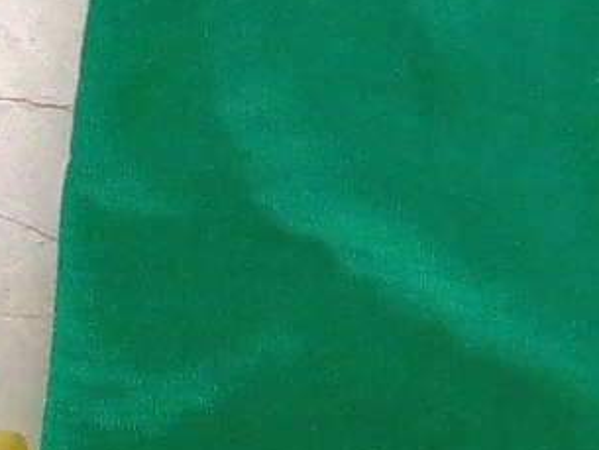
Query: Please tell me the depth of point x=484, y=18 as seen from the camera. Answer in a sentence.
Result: From the viewpoint of this photo, point x=484, y=18 is 11.9 cm away.
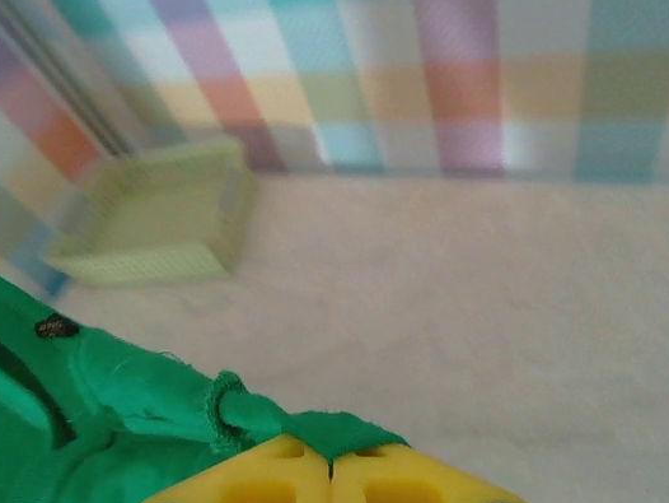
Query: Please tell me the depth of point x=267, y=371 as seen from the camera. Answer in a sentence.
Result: From the viewpoint of this photo, point x=267, y=371 is 60.3 cm away.
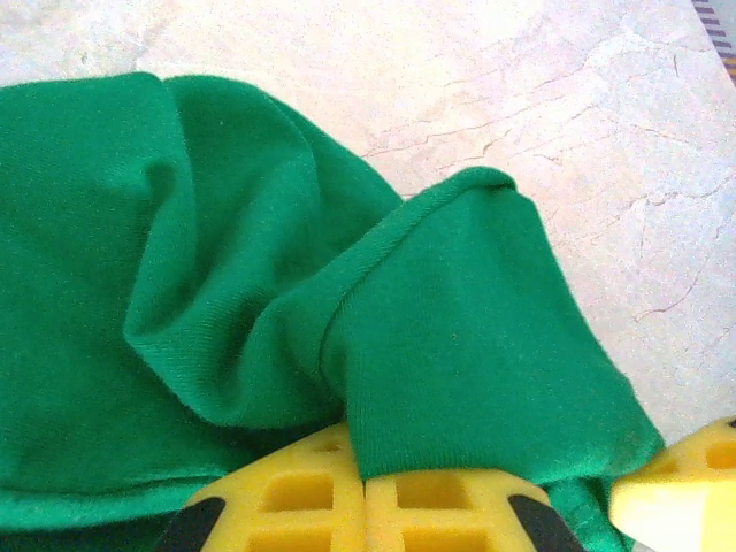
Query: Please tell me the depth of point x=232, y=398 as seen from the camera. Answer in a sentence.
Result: From the viewpoint of this photo, point x=232, y=398 is 9.8 cm away.
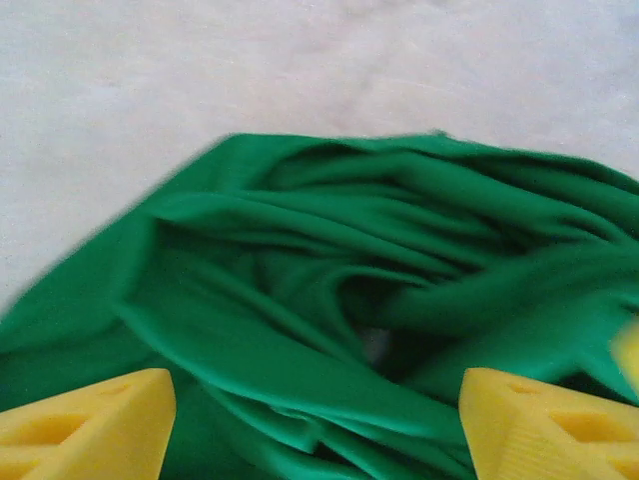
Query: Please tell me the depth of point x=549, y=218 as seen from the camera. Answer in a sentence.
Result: From the viewpoint of this photo, point x=549, y=218 is 14.3 cm away.
